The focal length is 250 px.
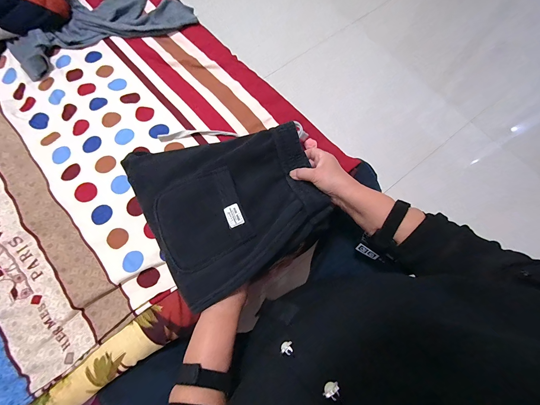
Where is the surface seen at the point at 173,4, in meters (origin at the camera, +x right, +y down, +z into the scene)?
(-0.246, -0.502, 0.652)

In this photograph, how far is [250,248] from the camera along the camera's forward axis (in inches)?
15.79

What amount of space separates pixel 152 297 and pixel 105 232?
155 mm

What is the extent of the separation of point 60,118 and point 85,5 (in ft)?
1.170

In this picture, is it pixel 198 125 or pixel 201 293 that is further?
pixel 198 125

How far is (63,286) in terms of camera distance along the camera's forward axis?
1.472 feet

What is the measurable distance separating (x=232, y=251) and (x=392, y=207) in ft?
0.853

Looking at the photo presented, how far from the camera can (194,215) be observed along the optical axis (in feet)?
1.307

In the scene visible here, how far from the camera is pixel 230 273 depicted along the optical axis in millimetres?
404

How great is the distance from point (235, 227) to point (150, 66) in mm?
489

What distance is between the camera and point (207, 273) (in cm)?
39.5

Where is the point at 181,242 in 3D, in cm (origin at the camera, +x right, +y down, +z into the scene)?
(-14.0, 6.4, 39.5)

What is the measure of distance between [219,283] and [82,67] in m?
0.637

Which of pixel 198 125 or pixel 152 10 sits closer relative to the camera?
pixel 198 125

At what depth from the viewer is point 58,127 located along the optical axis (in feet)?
1.843

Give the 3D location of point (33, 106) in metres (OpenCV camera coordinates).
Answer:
(-0.545, -0.220, 0.581)

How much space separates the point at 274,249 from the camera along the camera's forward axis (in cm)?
40.7

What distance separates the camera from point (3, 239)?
472mm

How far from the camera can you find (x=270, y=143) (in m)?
0.443

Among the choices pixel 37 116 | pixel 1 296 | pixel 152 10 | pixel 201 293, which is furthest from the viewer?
pixel 152 10

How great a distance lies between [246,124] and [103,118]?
319 millimetres

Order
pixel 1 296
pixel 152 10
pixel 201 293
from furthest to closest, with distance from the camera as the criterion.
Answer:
pixel 152 10 → pixel 1 296 → pixel 201 293

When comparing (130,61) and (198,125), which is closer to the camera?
(198,125)
